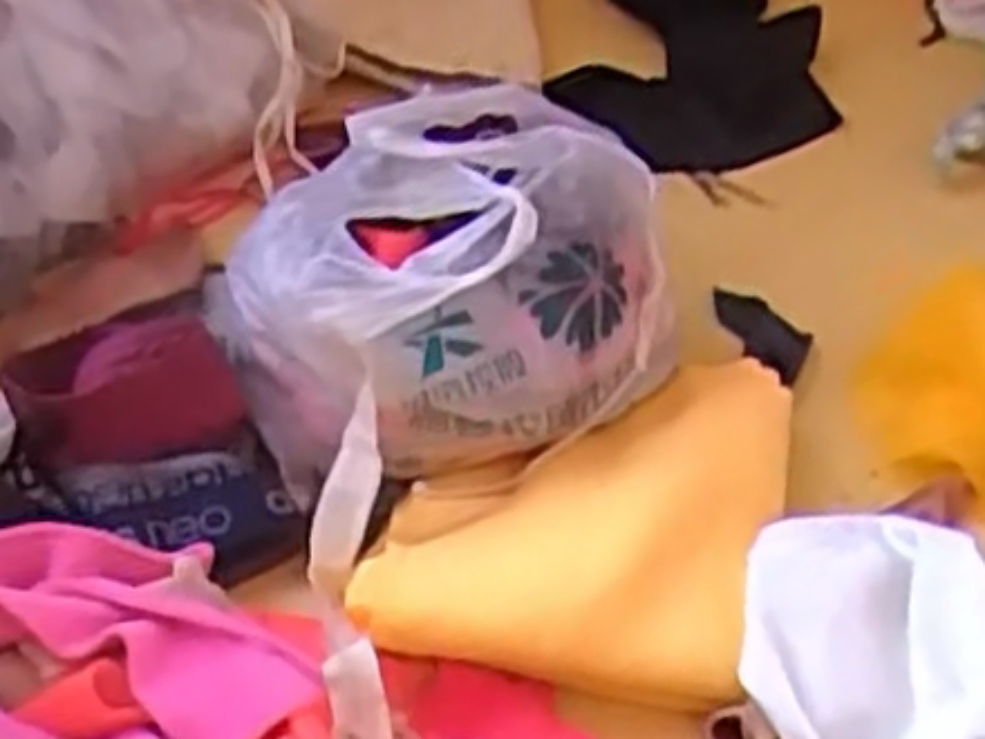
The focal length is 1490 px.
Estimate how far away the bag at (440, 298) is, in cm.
71.5
